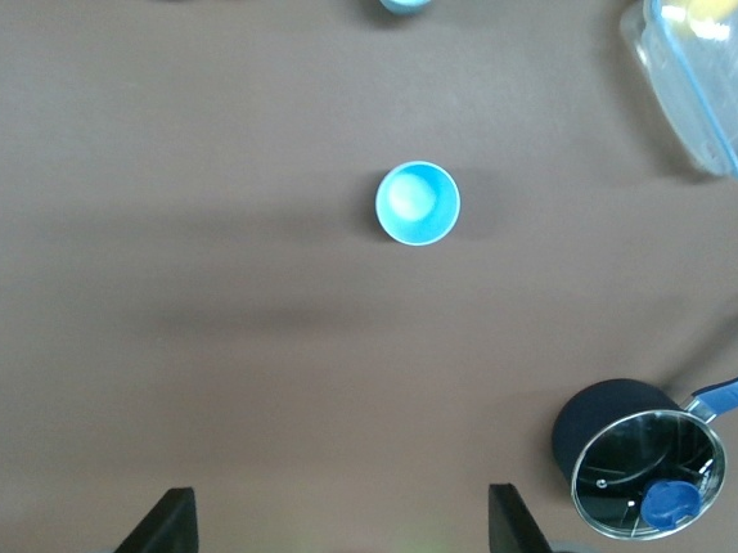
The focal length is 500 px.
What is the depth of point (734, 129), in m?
0.46
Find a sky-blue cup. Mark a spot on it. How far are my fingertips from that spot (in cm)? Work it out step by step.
Where the fingertips would meet: at (344, 491), depth ≈ 16.4 cm
Sky-blue cup: at (418, 196), depth ≈ 52.2 cm
Ahead = object depth − fingertip depth = 52.2 − 16.4 = 35.8 cm
Right of the fingertips ≈ 5.4 cm
Down from the fingertips ≈ -18.0 cm
Distance = √(ahead² + right² + down²) = √(35.8² + 5.4² + (-18.0)²) = 40.4 cm
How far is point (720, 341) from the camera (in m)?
0.59
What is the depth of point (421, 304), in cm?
57.5
